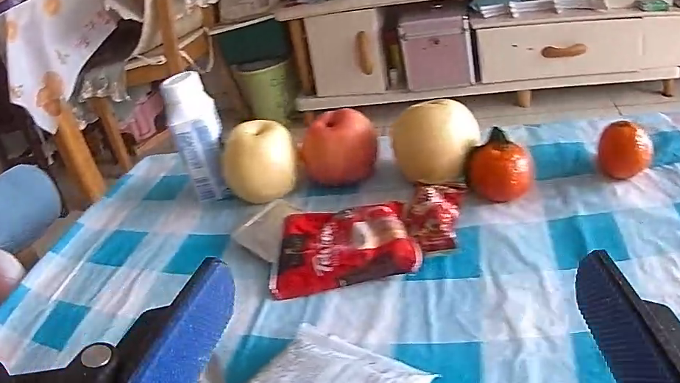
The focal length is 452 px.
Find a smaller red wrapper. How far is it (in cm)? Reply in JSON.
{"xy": [435, 218], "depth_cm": 34.2}
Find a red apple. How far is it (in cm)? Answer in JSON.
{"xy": [341, 145], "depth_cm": 41.4}
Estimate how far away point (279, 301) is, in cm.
31.3
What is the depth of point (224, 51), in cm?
159.8
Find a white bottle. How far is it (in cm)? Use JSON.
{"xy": [194, 134], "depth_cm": 41.2}
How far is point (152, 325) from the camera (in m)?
0.077
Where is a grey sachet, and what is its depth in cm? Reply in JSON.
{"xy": [262, 231], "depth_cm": 37.7}
